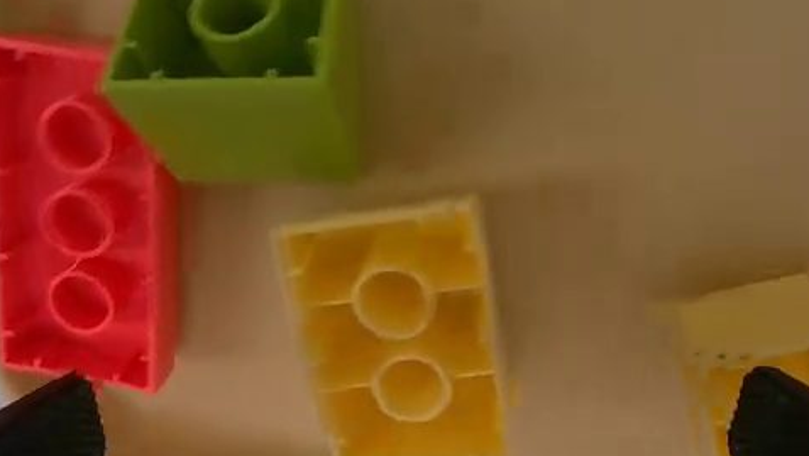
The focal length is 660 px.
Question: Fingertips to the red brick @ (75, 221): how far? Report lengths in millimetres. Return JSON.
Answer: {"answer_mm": 77}

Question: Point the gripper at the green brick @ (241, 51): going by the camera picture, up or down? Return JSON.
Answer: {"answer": "up"}

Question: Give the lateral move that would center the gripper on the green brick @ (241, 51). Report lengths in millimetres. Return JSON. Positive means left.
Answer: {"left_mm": 27}

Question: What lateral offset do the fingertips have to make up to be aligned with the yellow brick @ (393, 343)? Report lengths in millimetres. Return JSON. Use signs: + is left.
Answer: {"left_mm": 4}

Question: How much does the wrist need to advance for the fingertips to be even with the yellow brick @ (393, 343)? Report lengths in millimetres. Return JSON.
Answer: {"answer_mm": 19}

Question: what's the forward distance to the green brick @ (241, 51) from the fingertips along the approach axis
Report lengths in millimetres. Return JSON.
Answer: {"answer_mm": 26}

